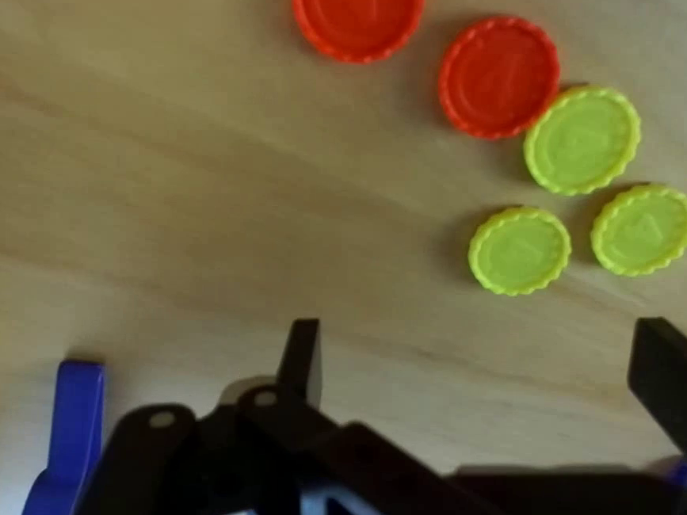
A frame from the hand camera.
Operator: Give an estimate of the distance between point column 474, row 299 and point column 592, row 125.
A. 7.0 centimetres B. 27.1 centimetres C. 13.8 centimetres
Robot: A
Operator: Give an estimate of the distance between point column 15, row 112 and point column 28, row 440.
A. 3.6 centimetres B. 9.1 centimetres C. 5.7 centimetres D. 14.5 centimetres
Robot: D
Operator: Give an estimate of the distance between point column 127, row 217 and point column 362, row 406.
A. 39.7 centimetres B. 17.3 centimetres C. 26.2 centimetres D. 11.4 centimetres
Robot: D
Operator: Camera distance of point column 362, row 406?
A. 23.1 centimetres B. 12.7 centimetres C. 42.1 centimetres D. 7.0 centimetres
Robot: A
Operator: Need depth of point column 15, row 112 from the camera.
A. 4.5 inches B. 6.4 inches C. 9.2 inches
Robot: B
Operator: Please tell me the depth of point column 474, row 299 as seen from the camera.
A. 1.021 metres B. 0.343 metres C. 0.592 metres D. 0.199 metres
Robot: D
